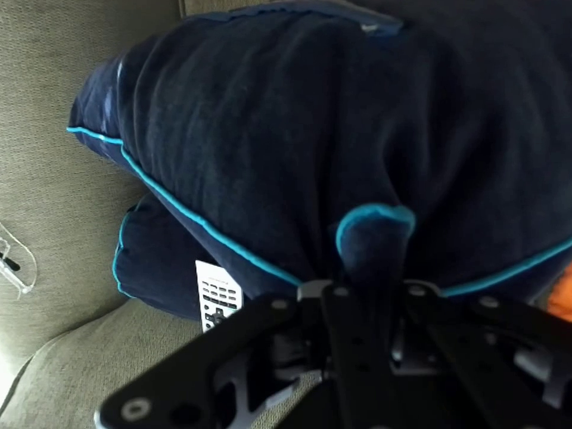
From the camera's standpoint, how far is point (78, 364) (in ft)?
1.821

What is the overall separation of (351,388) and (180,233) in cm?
41.8

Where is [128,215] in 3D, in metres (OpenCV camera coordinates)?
(-0.187, 0.001, 0.515)

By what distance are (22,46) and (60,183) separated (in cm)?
16.2

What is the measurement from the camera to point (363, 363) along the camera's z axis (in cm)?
9.0

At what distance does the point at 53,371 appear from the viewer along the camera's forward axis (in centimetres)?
55.9

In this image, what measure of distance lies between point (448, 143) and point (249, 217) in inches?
3.13

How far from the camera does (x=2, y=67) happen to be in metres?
0.480

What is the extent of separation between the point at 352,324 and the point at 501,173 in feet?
0.315

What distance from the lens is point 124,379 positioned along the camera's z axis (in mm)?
531

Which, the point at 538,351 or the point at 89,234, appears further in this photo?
the point at 89,234

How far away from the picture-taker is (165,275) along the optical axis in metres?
0.478

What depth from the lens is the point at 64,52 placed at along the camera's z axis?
505 millimetres

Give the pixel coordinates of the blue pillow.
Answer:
[263, 131]

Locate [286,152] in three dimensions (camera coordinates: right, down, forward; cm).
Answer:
(0.0, -2.4, 16.8)

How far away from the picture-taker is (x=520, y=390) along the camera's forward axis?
0.080 m

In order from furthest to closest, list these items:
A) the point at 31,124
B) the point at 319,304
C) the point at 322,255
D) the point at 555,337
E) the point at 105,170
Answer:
the point at 105,170 → the point at 31,124 → the point at 322,255 → the point at 319,304 → the point at 555,337

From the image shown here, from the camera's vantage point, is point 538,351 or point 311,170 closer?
point 538,351
